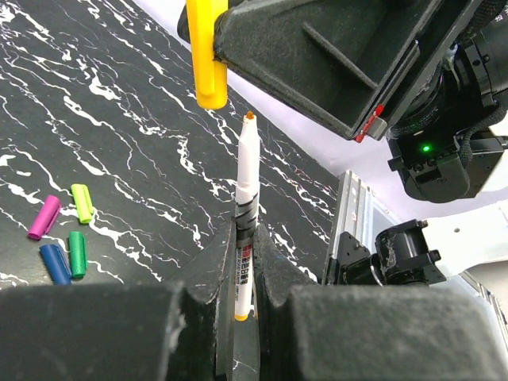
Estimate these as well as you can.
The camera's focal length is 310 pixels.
How far sideways must you move the gripper to be aligned with the green cap at (76,238)? A rough figure will do.

16 cm to the left

Does the white pen at (248,182) lie closer than 1.6 cm to the tips of the claw? Answer yes or no.

No

Estimate the distance from the fingertips to the magenta cap at (46,217). A rough figure will do.

Approx. 22 cm

How far should the end effector advance along its axis to be level with the green cap at (76,238)? A rough figure will do.

Approx. 7 cm

